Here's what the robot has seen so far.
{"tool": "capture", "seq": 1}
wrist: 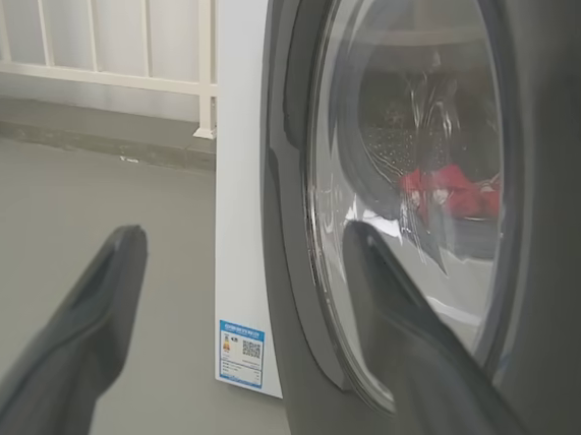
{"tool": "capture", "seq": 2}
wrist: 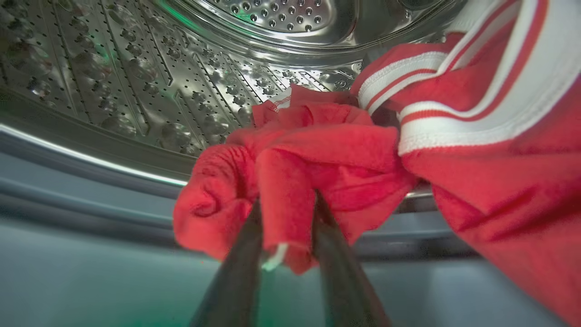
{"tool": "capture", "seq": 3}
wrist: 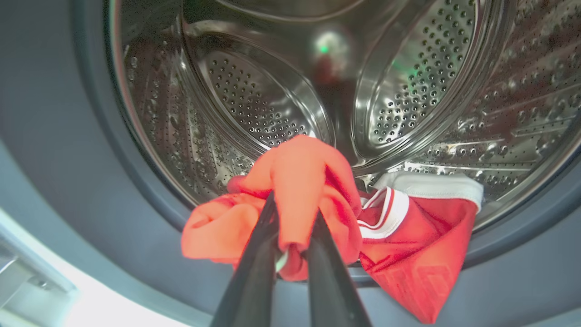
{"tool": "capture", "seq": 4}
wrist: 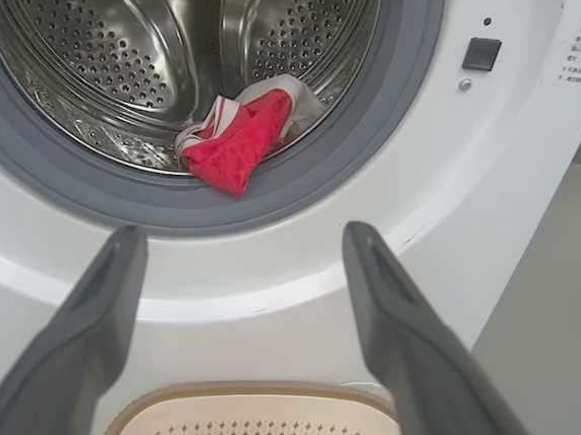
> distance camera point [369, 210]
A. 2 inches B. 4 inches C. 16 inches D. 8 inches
C.
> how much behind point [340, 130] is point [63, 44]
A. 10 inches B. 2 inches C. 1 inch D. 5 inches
A.
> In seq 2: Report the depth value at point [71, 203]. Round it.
4 inches.
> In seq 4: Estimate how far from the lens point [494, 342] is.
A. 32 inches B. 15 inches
A.
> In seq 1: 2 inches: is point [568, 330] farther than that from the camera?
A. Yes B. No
A.
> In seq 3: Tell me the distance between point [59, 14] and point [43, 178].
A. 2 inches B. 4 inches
B.
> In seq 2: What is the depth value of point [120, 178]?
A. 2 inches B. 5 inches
B.
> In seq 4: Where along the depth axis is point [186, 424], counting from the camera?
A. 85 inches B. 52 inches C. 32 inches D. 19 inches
D.
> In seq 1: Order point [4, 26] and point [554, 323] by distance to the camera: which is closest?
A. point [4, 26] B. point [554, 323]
B.
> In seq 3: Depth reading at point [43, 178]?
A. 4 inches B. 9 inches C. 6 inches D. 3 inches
A.
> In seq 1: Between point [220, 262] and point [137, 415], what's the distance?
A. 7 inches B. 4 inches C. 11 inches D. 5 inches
C.
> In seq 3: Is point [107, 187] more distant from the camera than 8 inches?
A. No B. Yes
A.
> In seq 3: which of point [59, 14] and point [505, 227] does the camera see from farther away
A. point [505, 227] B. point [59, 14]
A.
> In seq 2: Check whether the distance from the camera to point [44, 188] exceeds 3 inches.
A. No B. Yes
B.
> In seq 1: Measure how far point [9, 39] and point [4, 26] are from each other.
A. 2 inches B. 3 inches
A.
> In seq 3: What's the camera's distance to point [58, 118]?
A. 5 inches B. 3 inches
A.
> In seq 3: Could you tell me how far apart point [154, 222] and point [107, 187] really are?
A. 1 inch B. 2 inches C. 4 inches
B.
